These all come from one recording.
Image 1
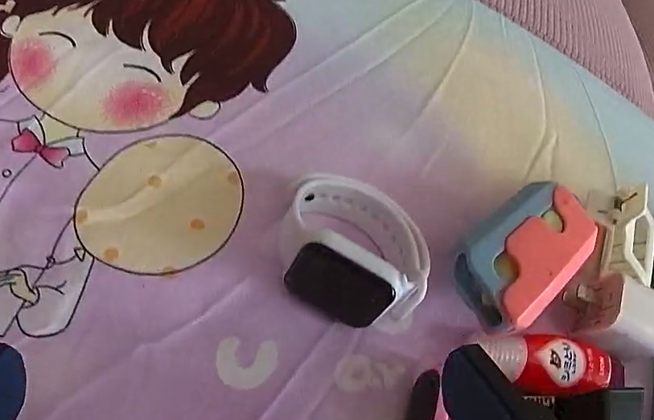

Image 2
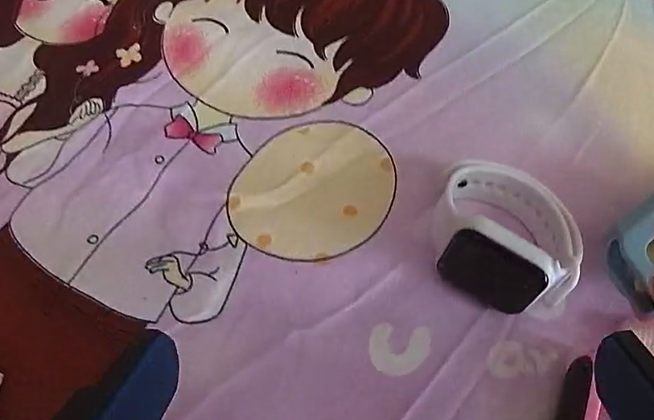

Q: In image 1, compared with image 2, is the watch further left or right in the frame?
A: left
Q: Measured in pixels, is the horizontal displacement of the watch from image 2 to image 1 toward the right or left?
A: left
